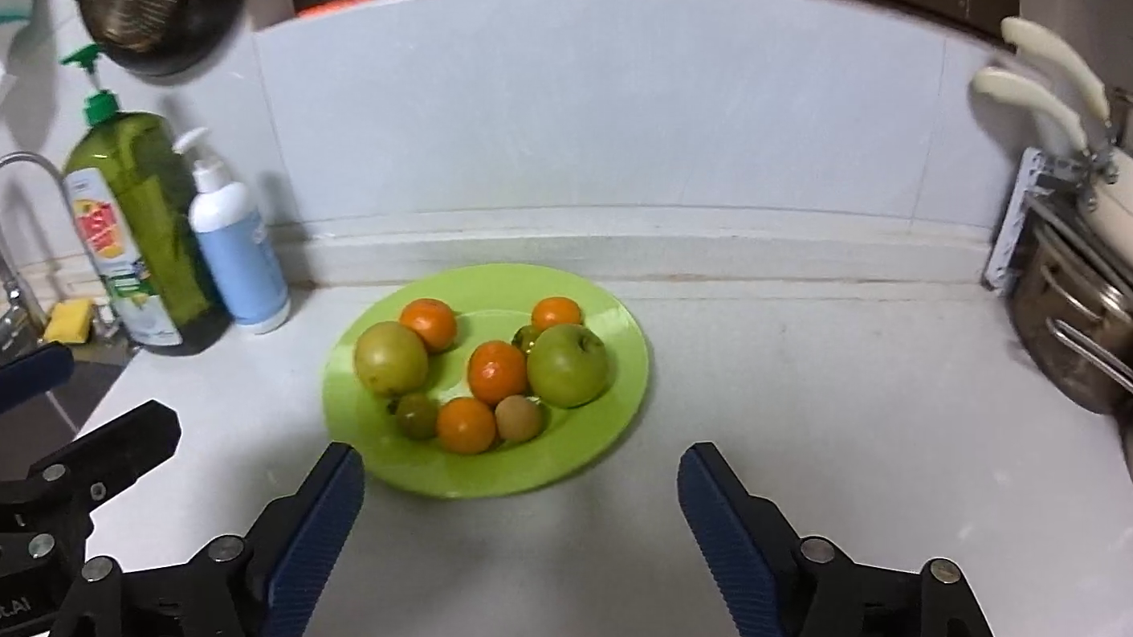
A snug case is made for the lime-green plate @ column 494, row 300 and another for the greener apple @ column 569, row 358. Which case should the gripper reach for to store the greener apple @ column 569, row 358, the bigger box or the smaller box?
The smaller box
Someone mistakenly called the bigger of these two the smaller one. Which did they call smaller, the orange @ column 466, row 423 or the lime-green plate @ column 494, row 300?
The lime-green plate
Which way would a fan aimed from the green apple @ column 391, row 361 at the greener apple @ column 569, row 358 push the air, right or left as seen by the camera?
Right
